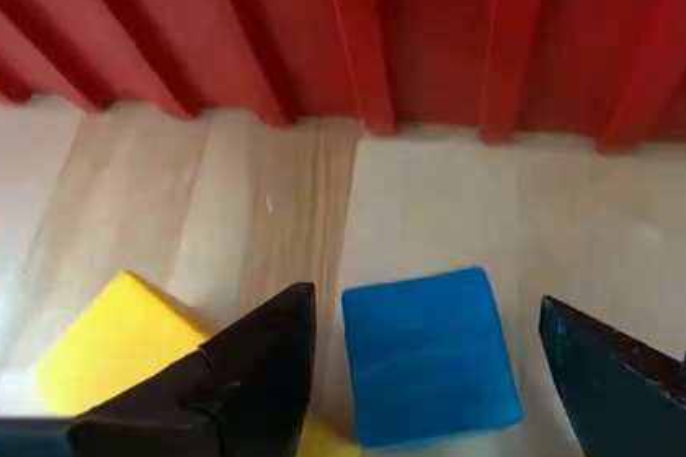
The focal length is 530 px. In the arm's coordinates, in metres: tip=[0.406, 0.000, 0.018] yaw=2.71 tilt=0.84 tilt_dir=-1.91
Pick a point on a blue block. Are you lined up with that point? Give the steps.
Blue block: at (430, 358)
Going straight down, the gripper lands at: (424, 305)
Error right in the image ≈ 0.001 m
Error up in the image ≈ -0.012 m
Image right, in the arm's axes = (cos(yaw), sin(yaw)) = (cos(2.71), sin(2.71)) = (-0.908, 0.418)
Image up, in the arm's axes = (-sin(yaw), cos(yaw)) = (-0.418, -0.908)
Move = error right × image right + error up × image up = 0.001 × (-0.908, 0.418) + (-0.012) × (-0.418, -0.908) = (0.004, 0.011) m
Target = tip + move = (0.406, 0.000) + (0.004, 0.011) = (0.410, 0.011) m
Length of the move = √(0.004² + 0.011²) = 0.012 m
Lined up (within 0.02 m)? 0.012 < 0.02, so yes
